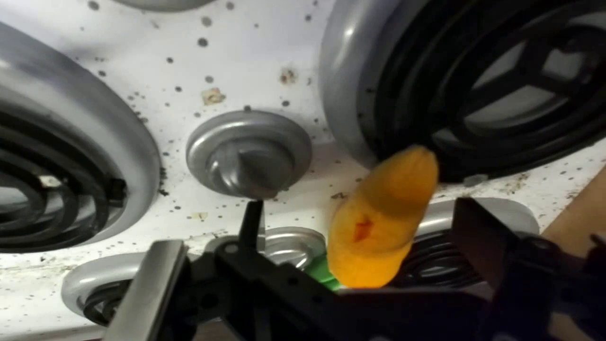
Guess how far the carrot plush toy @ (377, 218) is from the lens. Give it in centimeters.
Estimated at 13.6 cm.
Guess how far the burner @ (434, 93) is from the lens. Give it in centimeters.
Estimated at 12.0 cm.
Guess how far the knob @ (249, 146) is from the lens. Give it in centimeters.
Estimated at 13.6 cm.
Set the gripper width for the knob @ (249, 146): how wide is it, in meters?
0.051 m, roughly.
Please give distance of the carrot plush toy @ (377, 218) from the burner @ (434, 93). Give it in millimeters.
Roughly 51 mm.
